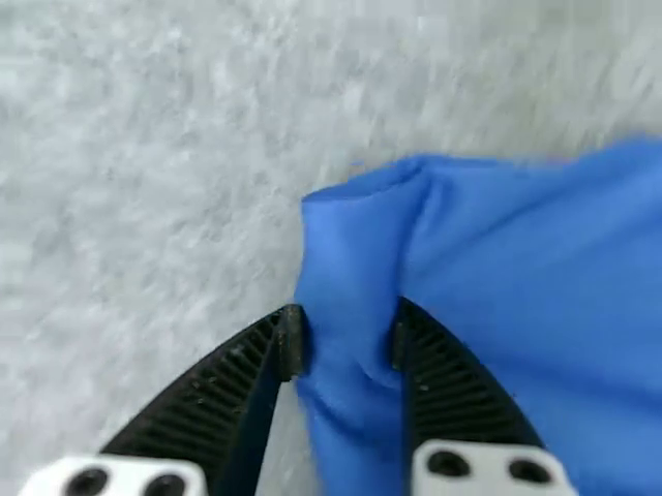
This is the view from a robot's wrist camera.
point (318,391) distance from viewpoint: 14.0 centimetres
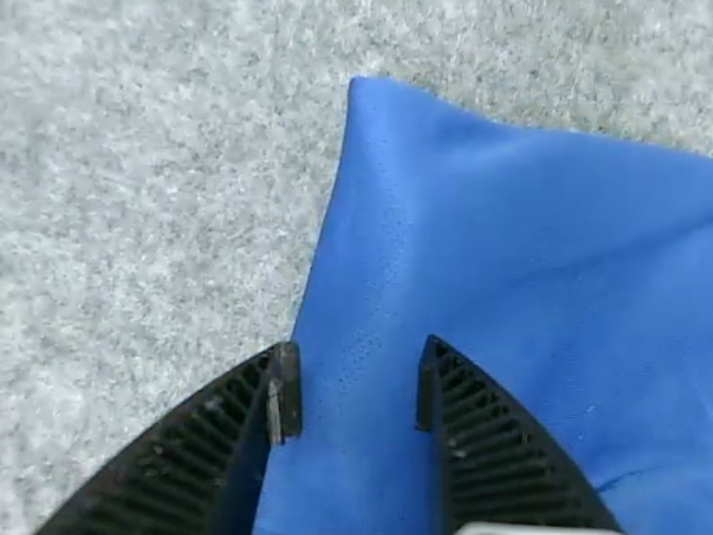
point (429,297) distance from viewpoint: 15.5 centimetres
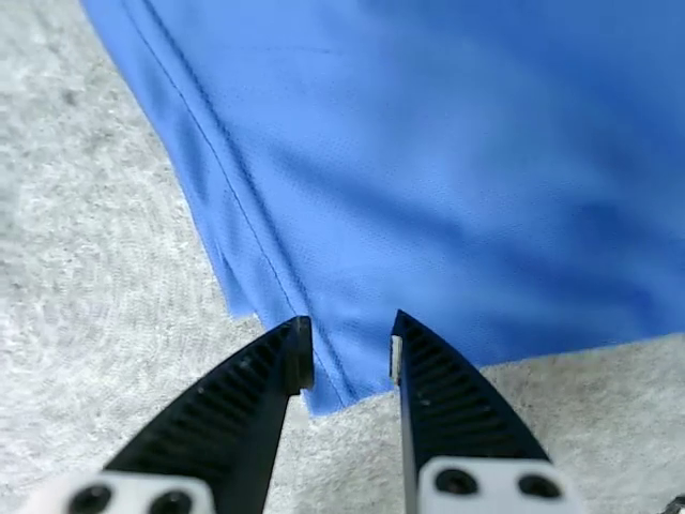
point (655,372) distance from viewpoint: 20.6 centimetres
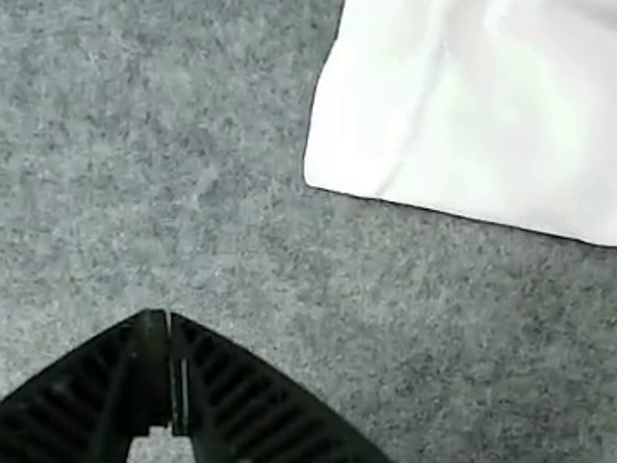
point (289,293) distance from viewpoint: 22.8 centimetres
